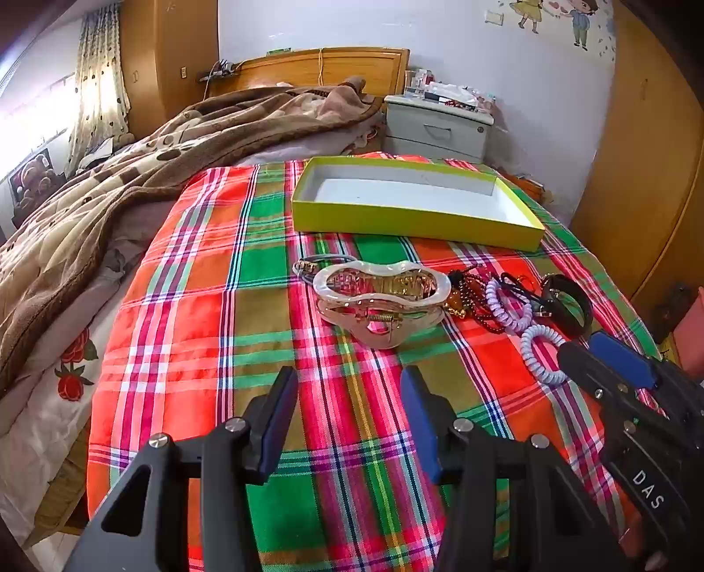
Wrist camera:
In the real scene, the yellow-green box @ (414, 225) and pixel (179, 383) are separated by 240 mm, point to point.
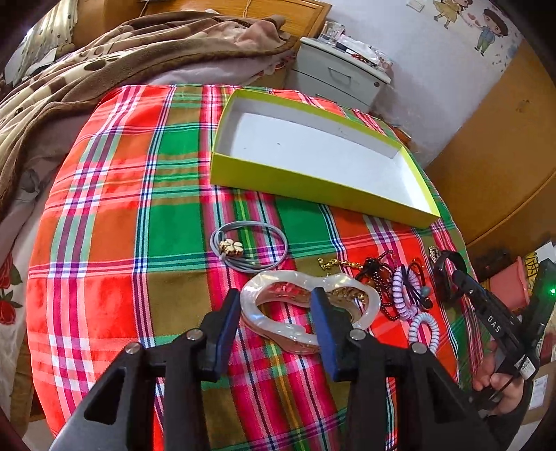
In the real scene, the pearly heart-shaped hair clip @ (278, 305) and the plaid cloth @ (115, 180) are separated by 179 mm, point to point.
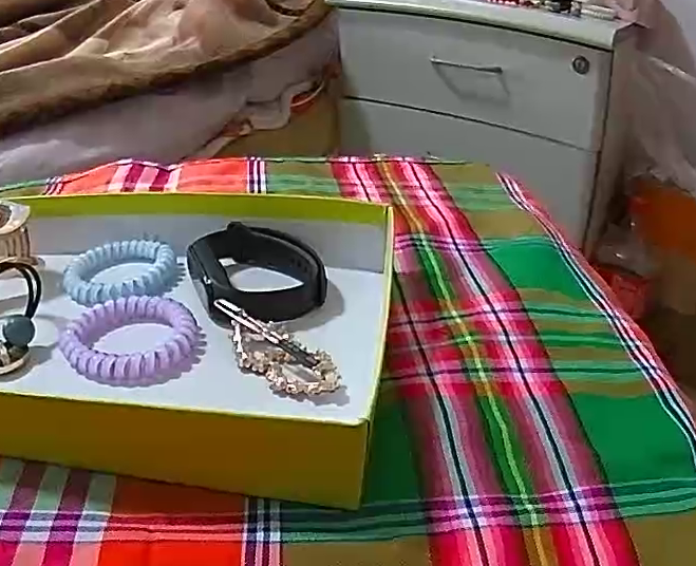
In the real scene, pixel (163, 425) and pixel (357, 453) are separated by 55 mm, point to point.
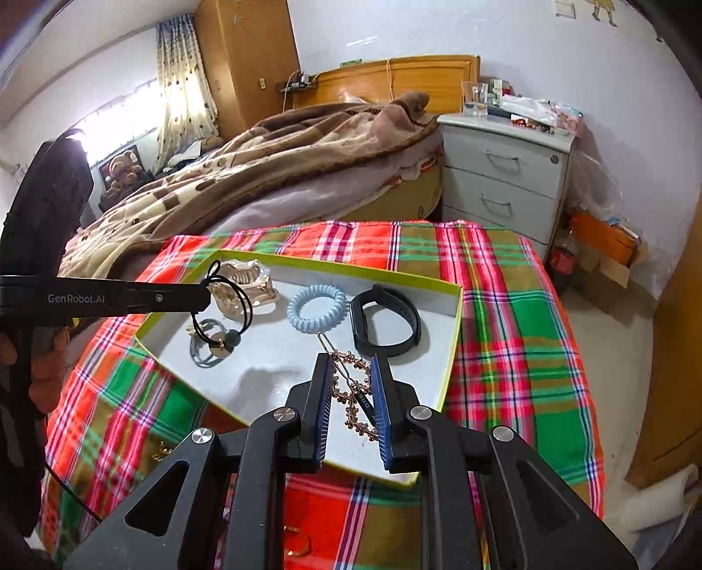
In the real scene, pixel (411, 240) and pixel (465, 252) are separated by 63 mm, point to point.
